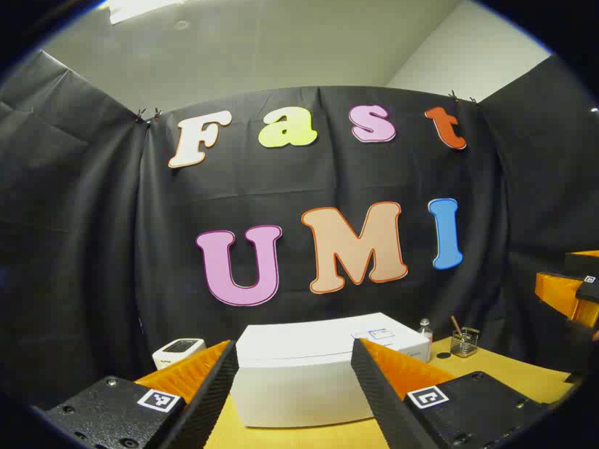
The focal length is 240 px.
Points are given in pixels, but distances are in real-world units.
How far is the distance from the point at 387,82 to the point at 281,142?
1612 millimetres

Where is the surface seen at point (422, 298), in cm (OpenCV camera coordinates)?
(43.3, 28.4, 69.4)

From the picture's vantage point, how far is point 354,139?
2.644ft

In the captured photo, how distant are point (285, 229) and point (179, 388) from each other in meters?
0.67

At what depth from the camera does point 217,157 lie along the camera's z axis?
0.81 meters

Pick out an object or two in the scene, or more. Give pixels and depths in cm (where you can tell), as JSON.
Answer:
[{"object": "microwave oven", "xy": [305, 380], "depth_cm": 31.2}, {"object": "glass jar", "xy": [464, 342]}]

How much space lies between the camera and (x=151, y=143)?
80.3 cm

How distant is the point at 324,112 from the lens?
0.85 metres

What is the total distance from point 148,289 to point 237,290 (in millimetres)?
349

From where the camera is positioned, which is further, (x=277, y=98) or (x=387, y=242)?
(x=277, y=98)

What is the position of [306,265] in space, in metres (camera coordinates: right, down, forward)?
(0.023, 0.145, 0.713)

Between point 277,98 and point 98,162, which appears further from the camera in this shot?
point 277,98

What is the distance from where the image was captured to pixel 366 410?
299mm

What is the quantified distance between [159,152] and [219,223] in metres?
0.47

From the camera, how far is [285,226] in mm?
740

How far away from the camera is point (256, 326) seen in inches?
22.28

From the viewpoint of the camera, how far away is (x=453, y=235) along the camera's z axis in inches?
28.18

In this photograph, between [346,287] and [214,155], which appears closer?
[346,287]
